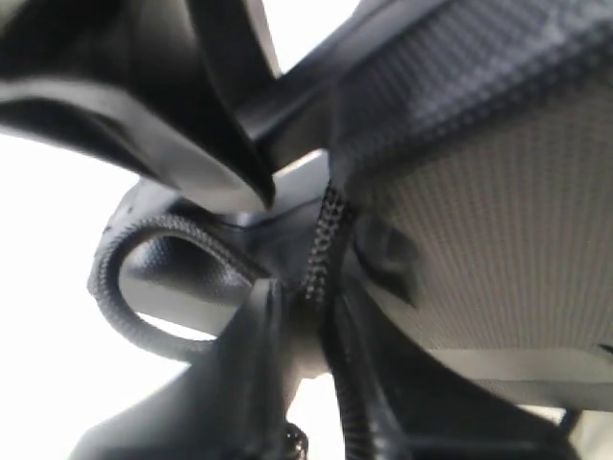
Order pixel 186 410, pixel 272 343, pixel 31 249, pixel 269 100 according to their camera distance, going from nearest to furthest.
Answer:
pixel 186 410 < pixel 272 343 < pixel 269 100 < pixel 31 249

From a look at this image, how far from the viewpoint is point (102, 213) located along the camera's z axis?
0.394m

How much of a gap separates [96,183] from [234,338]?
1.140ft

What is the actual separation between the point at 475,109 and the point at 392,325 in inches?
1.73

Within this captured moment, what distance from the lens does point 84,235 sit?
1.268 feet

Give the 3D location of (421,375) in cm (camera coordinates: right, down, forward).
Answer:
(1.8, 2.5, 7.1)

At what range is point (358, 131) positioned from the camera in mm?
84

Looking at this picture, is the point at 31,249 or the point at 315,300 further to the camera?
the point at 31,249

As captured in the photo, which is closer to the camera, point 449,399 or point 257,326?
point 449,399

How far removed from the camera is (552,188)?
74 millimetres

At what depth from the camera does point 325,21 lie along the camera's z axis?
50.3cm

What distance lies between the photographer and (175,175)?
110 mm

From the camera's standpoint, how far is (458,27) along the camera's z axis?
0.069 metres

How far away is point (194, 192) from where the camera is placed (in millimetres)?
120

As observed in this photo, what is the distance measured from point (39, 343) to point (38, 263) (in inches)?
2.46

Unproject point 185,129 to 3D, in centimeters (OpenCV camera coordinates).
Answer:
(-2.1, -1.4, 8.5)

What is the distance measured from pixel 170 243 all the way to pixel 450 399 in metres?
0.131
